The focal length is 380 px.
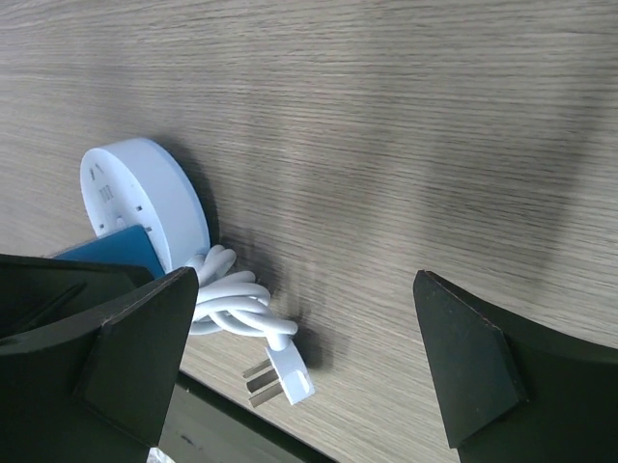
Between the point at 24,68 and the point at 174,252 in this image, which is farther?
the point at 24,68

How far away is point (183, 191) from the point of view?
0.708 ft

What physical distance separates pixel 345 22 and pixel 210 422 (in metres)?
0.31

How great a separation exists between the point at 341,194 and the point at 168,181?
0.10 meters

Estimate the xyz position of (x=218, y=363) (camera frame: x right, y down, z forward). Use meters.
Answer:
(-0.070, 0.101, 0.288)

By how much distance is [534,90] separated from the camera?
132mm

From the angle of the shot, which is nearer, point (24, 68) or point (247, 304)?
point (247, 304)

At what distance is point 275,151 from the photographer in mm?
199

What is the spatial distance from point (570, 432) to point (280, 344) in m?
0.16

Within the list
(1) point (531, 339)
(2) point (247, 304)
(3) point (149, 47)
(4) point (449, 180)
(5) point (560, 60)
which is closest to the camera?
(1) point (531, 339)

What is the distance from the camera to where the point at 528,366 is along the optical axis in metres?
0.07

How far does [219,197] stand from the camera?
231 mm

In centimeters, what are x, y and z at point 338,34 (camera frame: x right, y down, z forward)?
(1.2, -8.5, 16.2)

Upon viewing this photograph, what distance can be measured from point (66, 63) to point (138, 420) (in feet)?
0.91

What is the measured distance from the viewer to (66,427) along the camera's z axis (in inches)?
2.81

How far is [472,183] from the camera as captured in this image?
0.15 meters

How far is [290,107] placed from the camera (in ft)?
0.61
